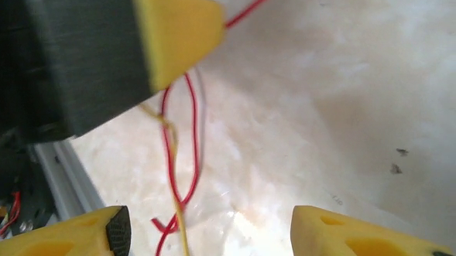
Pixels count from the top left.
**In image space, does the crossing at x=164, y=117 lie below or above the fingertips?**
above

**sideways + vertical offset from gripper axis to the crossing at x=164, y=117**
3.5 cm to the left, 4.2 cm down

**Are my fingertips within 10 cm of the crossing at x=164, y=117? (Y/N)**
N

